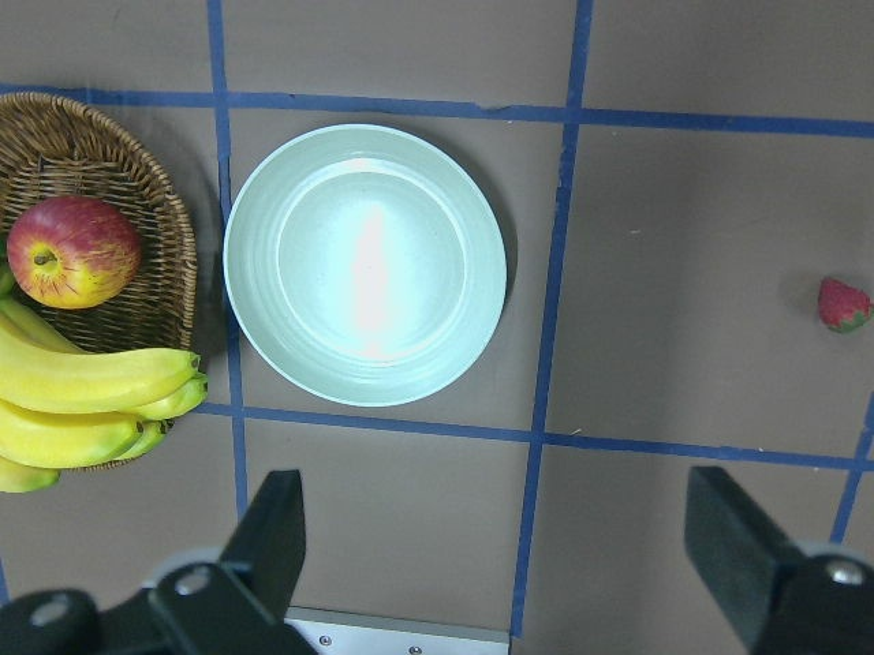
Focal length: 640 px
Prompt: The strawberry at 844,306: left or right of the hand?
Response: right

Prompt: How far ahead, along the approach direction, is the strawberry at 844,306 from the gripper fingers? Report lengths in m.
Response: 0.267

